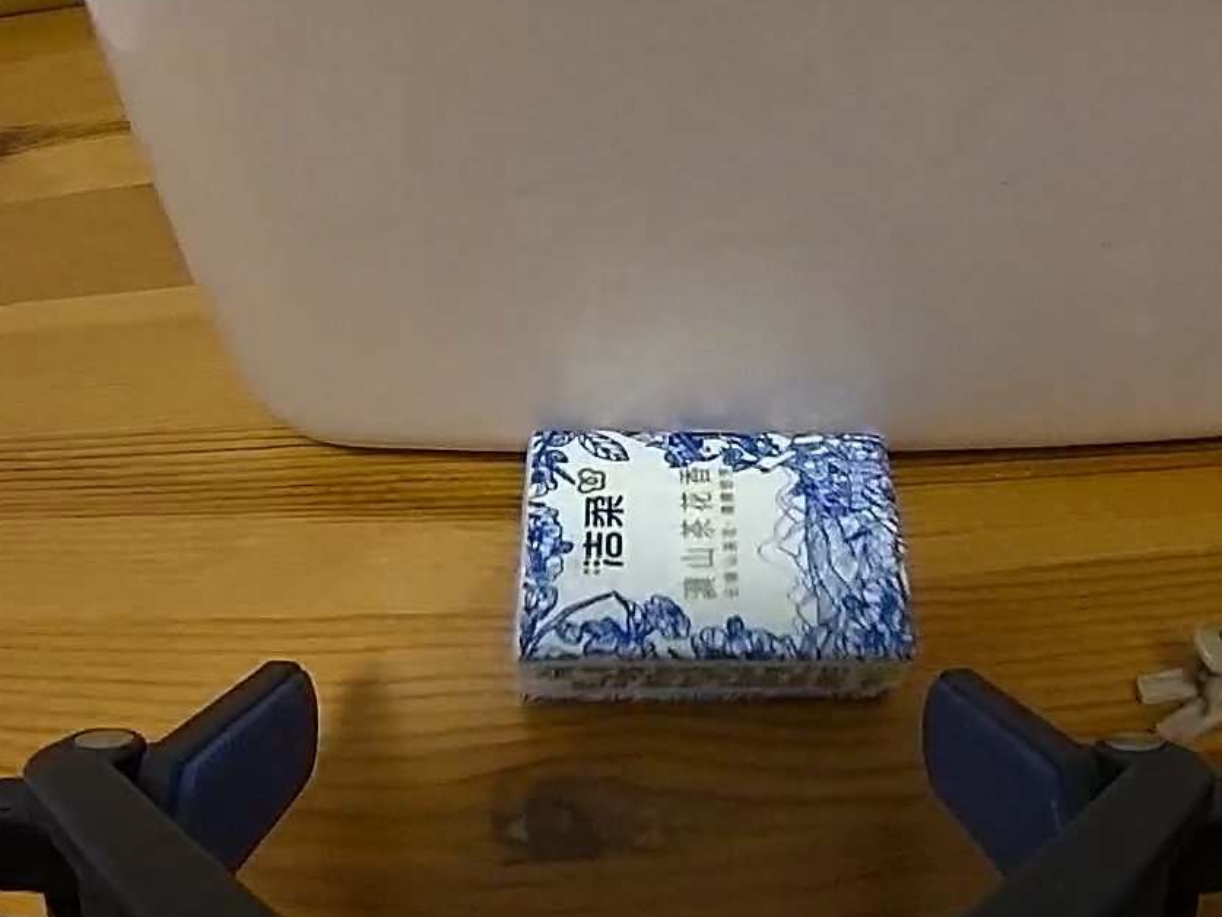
camera to the blue-and-white patterned tissue pack distance pls
Reply in plain English.
Answer: 17.2 cm.
The blue-and-white patterned tissue pack width? Reply in plain English.
Answer: Looks like 6.2 cm.
Based on this photo, what's the distance between the beige bin at pixel (666, 50) and the blue-and-white patterned tissue pack at pixel (691, 564)? Reply in plain English.
Answer: About 8.0 cm, straight-line.
